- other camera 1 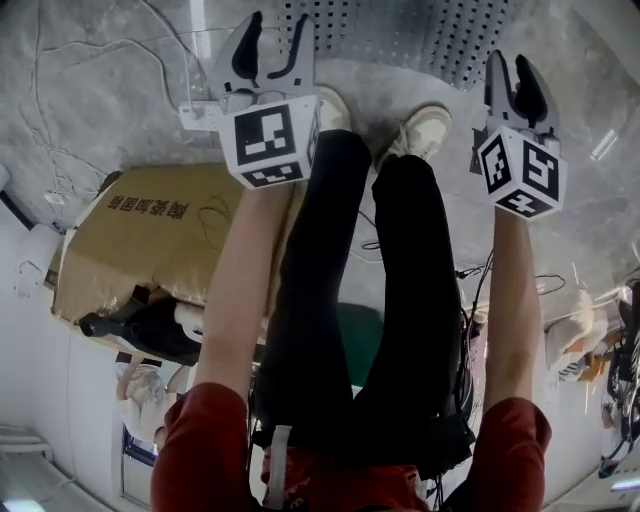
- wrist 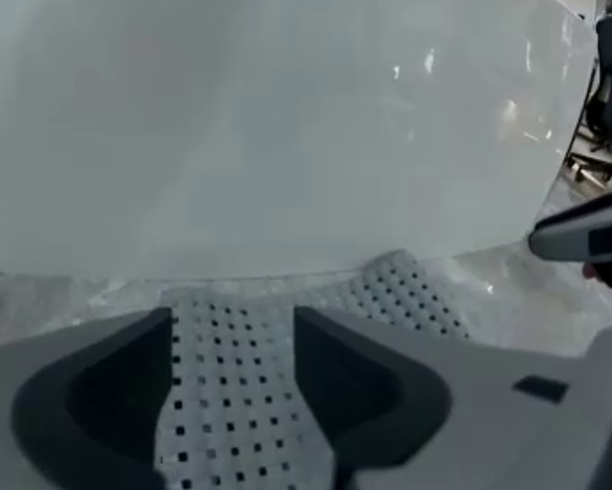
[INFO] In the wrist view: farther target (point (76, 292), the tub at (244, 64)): Point (76, 292).
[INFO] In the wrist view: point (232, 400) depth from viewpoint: 11.5 inches.
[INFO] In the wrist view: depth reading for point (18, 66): 5.5 inches.
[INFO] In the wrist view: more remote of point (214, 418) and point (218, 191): Point (218, 191).
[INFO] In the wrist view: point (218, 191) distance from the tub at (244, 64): 6.6 inches.
